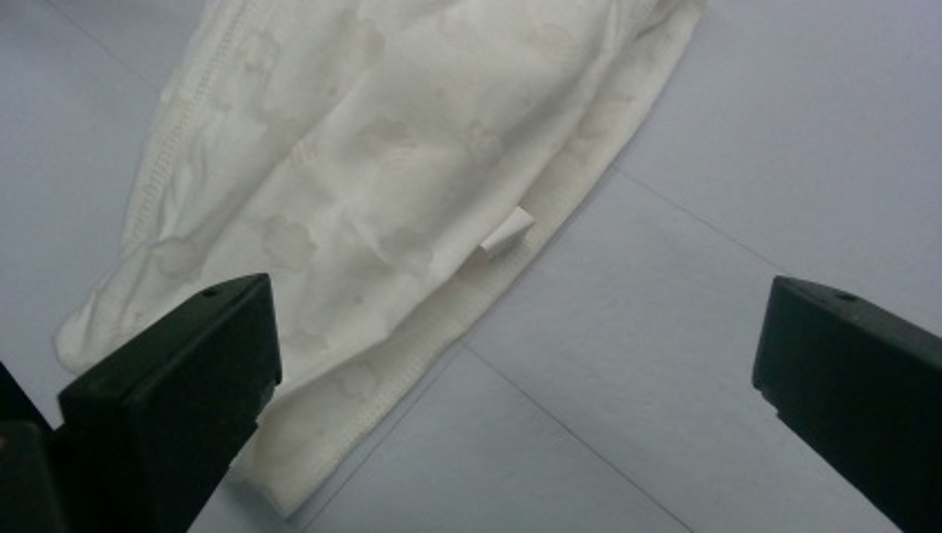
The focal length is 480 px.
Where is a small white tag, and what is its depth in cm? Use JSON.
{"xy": [507, 234], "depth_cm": 15.5}
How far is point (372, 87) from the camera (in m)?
0.15
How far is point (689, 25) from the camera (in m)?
0.22
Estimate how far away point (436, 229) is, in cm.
14.8
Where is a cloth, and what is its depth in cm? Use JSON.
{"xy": [367, 123], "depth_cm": 14.8}
